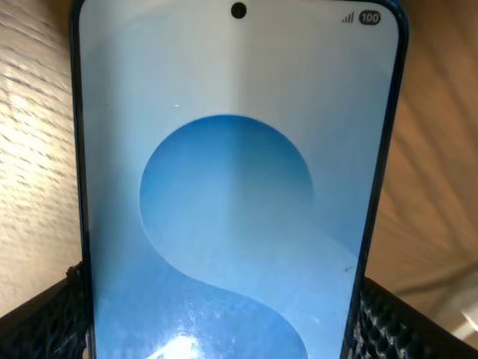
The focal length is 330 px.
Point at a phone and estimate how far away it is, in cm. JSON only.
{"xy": [236, 93], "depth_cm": 6.9}
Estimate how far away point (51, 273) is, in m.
0.147
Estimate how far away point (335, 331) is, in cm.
8.5
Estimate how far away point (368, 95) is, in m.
0.069
